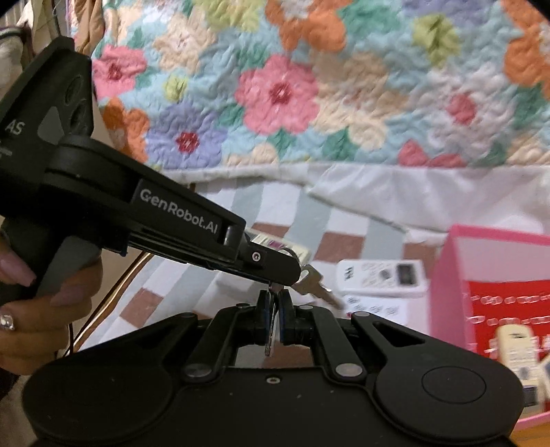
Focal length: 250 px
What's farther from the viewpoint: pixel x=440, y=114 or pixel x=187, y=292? pixel x=187, y=292
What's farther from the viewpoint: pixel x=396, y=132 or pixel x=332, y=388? pixel x=396, y=132
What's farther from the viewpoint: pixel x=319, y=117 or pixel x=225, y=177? pixel x=225, y=177
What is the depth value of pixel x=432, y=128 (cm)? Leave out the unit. 27.0
